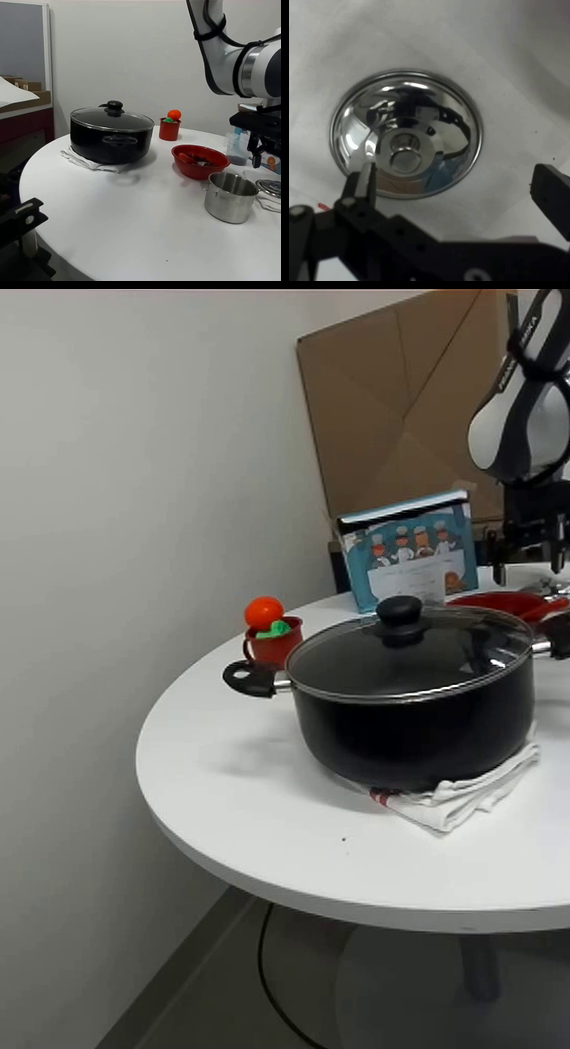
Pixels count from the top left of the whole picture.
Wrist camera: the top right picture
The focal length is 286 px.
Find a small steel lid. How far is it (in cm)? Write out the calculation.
Position in the image: (411, 117)
Opposite edges: (329, 135), (482, 135)
Span in pixels = 482 - 329 = 153 px
True span: about 9.2 cm
Depth = focal length * true span / span in pixels = 286 * 9.2 / 153 = 17.2 cm
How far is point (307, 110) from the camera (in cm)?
17.2
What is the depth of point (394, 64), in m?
0.15
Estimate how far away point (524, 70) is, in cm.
16.2
